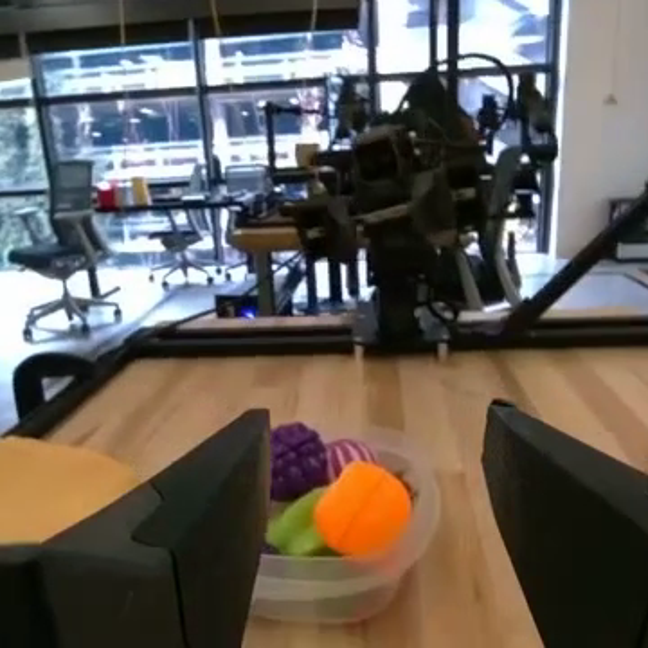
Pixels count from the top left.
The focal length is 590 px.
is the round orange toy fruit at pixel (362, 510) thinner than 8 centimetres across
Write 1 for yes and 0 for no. 1
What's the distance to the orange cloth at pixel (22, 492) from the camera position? Approximately 42.4 centimetres.
